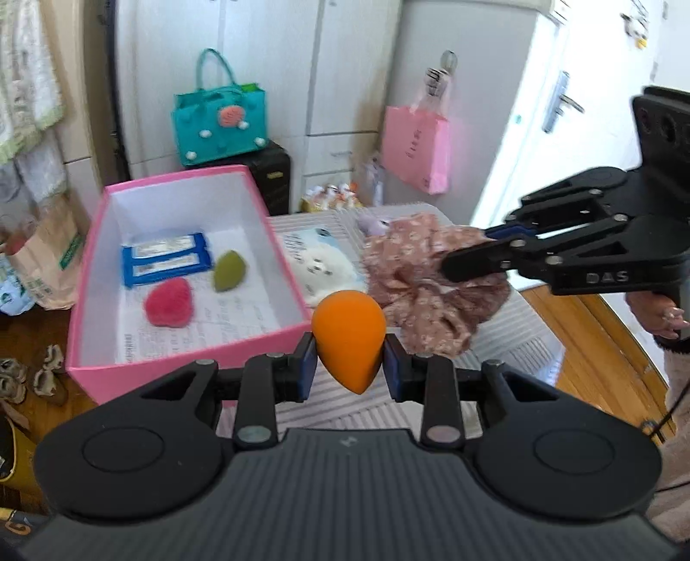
<question>Work out how far the orange sponge @ (348, 340) is from the camera's viewpoint. Answer in cm. Number only.</question>
<answer>14.0</answer>
<question>What's the distance to the white plush pack @ (319, 266) from the camera position in cm? Number only.</question>
<answer>42.5</answer>
<question>how far the striped tabletop @ (509, 340) from the pink box @ (244, 347)
Answer in cm. Number only.</question>
<answer>35.0</answer>
<question>Depth to the green sponge @ (229, 271), please. Answer in cm. Number only.</question>
<answer>37.6</answer>
<question>Estimate how far from the lens the blue packet @ (166, 258) is. Answer in cm. Number only.</question>
<answer>39.1</answer>
<question>Which object lies further away from the lens, the striped tabletop @ (509, 340) or the spot at (247, 104)?</question>
<answer>spot at (247, 104)</answer>
<question>What distance separates the red puff @ (168, 302) from the camera in cm? Number only.</question>
<answer>31.7</answer>
